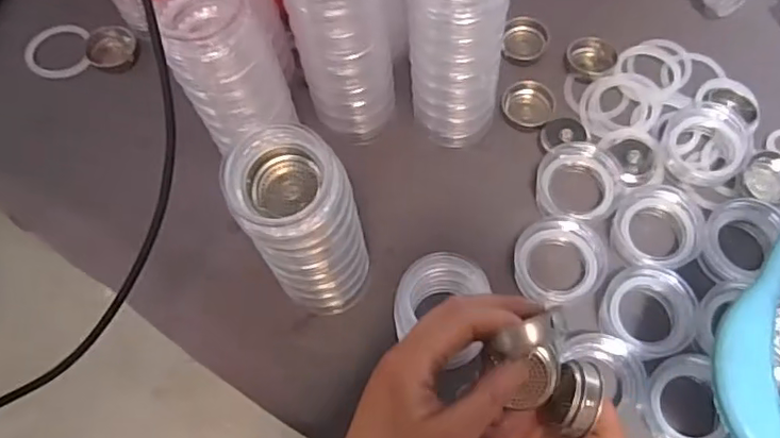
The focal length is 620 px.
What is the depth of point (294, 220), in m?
0.387
